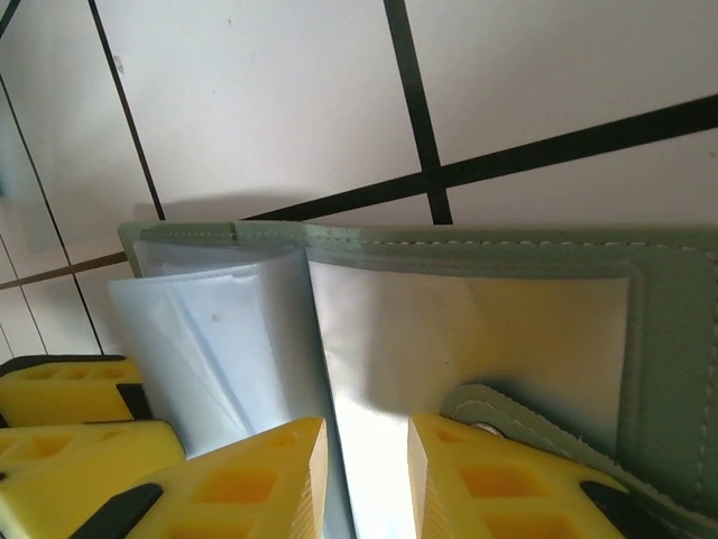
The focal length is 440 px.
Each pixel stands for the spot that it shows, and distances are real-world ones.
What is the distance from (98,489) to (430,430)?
8.2cm

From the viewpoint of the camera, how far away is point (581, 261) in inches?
2.62

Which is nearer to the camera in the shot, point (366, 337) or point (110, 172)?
point (366, 337)

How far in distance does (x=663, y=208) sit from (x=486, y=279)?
28 millimetres

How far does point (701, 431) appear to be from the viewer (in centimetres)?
6.2

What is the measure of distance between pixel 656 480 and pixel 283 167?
91 mm

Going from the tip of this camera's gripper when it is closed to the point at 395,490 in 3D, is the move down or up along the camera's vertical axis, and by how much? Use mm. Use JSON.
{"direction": "down", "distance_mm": 21}

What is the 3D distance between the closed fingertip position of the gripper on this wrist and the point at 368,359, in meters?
0.017

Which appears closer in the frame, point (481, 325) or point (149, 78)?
point (481, 325)

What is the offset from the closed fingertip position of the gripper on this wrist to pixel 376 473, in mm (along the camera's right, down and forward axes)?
(3, 17, 22)

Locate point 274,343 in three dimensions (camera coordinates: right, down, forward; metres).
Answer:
(-0.020, 0.016, 0.106)

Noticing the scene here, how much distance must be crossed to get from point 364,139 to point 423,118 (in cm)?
1.4

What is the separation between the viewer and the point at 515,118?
0.223ft

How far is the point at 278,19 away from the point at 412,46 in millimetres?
33

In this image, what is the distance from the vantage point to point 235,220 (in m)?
0.119

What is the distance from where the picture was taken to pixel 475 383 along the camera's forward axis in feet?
0.278

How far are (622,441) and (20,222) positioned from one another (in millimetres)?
284

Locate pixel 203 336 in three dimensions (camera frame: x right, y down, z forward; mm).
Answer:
(-40, 16, 115)

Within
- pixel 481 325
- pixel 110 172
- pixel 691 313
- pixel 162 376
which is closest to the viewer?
pixel 691 313

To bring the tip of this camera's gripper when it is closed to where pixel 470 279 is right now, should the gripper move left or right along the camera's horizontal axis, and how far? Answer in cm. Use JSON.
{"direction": "right", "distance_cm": 1.8}

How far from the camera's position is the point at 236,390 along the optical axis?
11.8 centimetres

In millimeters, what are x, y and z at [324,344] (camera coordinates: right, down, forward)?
(-8, 17, 109)

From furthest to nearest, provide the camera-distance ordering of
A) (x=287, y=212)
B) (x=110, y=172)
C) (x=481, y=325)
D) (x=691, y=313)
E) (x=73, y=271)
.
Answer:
1. (x=73, y=271)
2. (x=110, y=172)
3. (x=287, y=212)
4. (x=481, y=325)
5. (x=691, y=313)

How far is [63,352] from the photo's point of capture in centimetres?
25.9

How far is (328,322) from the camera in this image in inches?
4.13

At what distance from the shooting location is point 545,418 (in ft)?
0.255

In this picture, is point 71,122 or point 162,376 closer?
point 162,376
